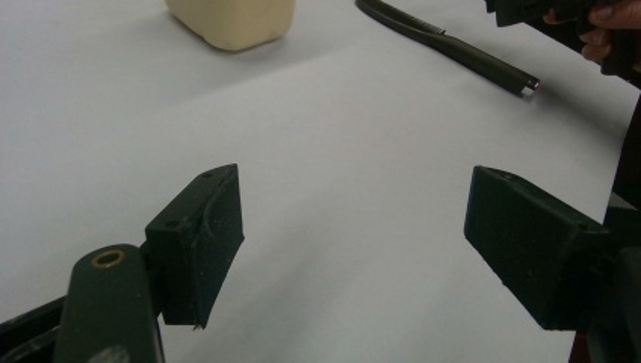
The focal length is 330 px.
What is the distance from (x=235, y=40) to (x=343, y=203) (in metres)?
0.146

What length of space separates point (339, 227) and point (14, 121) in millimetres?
181

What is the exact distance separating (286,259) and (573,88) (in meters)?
0.412

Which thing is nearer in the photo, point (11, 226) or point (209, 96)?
point (11, 226)

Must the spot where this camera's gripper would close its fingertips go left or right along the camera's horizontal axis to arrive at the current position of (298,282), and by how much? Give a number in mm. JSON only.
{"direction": "left", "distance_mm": 20}

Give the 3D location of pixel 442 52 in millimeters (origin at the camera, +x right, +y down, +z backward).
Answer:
(130, -139, -349)

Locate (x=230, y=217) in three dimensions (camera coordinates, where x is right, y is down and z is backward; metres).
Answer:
(-0.025, 0.010, -0.092)

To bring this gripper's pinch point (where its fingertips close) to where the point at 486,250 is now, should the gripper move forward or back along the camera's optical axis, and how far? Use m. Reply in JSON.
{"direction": "back", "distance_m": 0.018}

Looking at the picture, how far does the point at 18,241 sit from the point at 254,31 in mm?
191

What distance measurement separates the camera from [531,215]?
0.259 feet

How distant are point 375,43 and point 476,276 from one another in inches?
9.44

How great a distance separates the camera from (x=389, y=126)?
252 millimetres

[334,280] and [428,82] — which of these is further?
[428,82]

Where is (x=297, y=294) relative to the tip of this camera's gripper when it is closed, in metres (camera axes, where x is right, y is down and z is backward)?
(-0.021, 0.051, -0.043)

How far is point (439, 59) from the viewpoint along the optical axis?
342 mm

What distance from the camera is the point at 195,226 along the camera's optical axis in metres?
0.071

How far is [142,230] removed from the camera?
0.153 metres

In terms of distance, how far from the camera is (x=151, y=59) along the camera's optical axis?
22.7 cm

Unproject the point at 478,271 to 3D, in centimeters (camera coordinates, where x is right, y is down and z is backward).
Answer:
(9.2, 5.2, -19.1)

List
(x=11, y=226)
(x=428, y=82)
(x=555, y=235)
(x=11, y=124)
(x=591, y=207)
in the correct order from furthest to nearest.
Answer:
(x=428, y=82), (x=591, y=207), (x=11, y=124), (x=11, y=226), (x=555, y=235)

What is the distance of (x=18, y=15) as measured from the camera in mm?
220

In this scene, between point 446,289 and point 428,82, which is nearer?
point 446,289

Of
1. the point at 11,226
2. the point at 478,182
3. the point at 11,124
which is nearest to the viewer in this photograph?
the point at 478,182

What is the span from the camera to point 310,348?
0.141 meters

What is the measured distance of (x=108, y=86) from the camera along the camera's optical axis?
202 millimetres

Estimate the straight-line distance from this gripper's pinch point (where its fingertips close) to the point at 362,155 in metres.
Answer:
0.116
